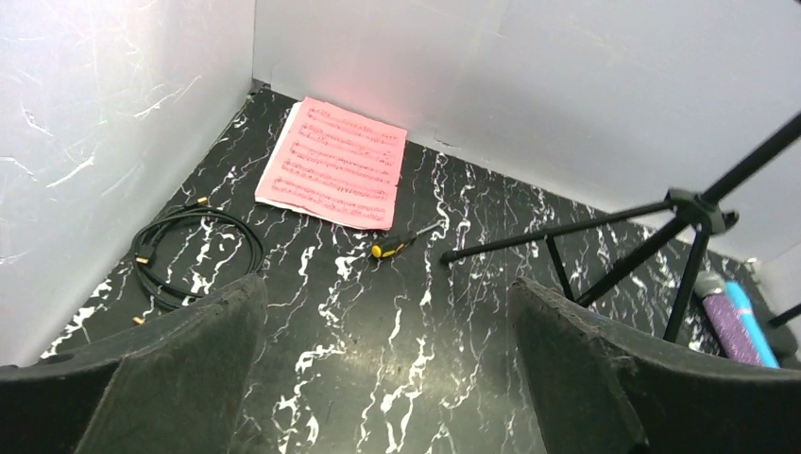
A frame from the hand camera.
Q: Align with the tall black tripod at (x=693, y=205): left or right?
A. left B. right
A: B. right
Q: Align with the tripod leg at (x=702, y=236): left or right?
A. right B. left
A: A. right
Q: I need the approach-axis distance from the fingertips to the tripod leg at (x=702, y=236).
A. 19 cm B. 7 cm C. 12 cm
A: A. 19 cm
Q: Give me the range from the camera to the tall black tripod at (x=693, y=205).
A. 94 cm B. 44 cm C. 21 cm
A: B. 44 cm
